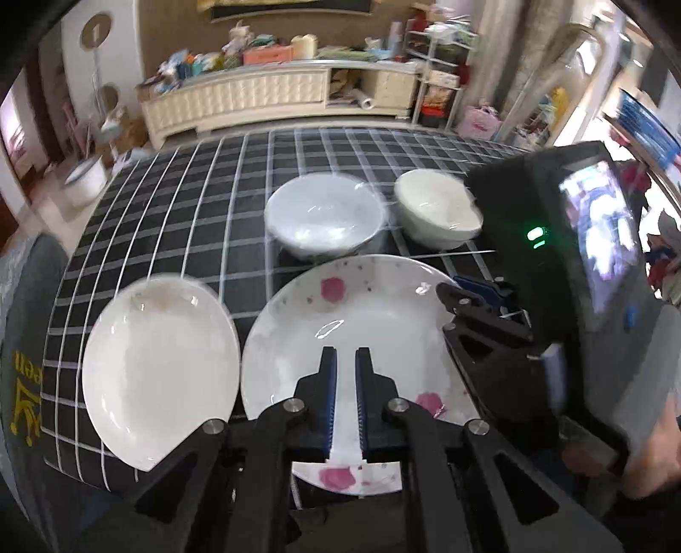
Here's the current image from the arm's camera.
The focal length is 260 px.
Say the depth of the pink-flowered plate near [366, 323]. about 0.21 m
Need depth of the cluttered cream sideboard near [238, 98] from the camera. about 1.09 m
When you look at this photo, can you tell me which of the two, the point at [215, 376] or the point at [224, 272], is positioned farther away from the camera that took it? the point at [224, 272]
